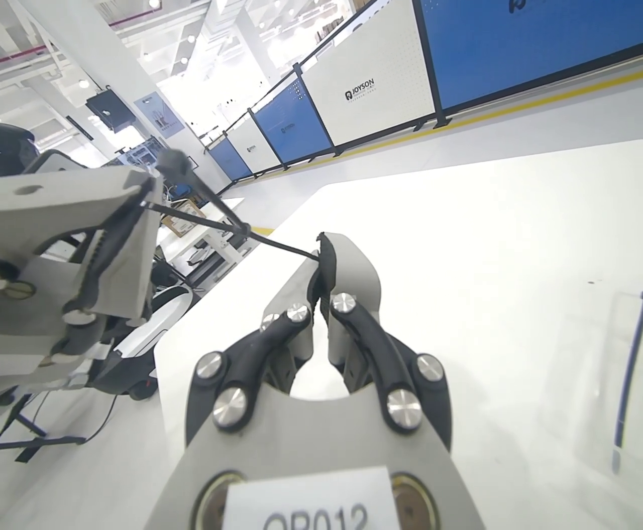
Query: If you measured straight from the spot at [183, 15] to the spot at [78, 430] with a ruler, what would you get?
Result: 6.82 metres.
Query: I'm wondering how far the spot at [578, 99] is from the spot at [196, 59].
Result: 6.47 metres.
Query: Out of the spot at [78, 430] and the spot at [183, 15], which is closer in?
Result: The spot at [78, 430].
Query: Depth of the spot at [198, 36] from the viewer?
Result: 4.66 metres.
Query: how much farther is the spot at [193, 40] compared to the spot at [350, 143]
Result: 1.90 metres.
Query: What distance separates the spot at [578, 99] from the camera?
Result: 1.39 metres.
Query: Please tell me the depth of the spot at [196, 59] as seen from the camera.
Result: 4.85 metres.
